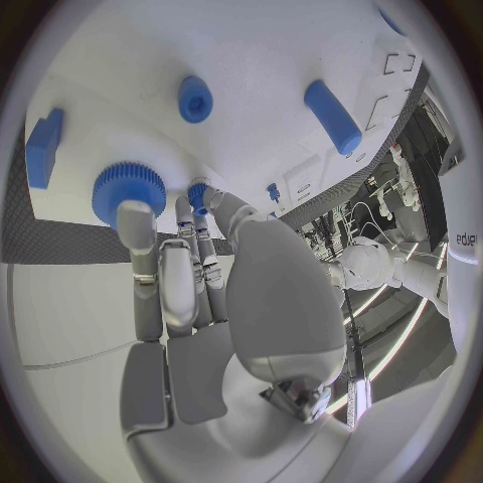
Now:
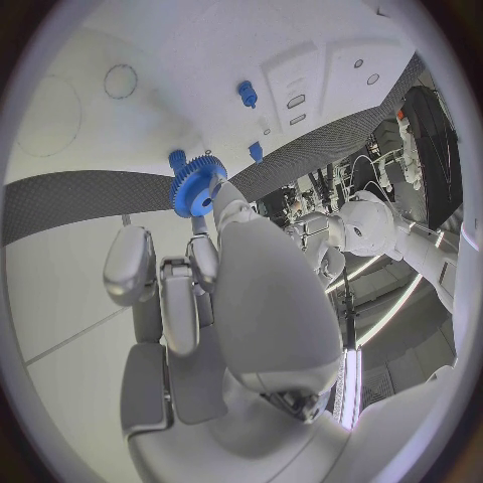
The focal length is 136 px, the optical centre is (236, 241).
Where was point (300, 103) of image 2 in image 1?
[306, 188]
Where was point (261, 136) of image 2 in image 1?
[278, 211]
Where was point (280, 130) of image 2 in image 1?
[291, 206]
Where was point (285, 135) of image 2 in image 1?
[294, 205]
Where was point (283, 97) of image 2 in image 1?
[295, 188]
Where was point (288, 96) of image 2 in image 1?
[298, 187]
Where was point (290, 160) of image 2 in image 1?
[296, 217]
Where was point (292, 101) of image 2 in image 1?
[301, 188]
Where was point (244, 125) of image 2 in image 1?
[266, 206]
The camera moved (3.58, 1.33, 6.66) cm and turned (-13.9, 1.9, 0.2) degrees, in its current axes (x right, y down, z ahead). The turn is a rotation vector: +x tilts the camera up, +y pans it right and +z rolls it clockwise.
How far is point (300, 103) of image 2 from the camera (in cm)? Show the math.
Same point in image 1: (306, 188)
Lens distortion: too large to triangulate
Depth ≈ 12.2 cm
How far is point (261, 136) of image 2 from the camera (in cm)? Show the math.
Same point in image 1: (278, 211)
Lens distortion: too large to triangulate
Depth ≈ 17.9 cm
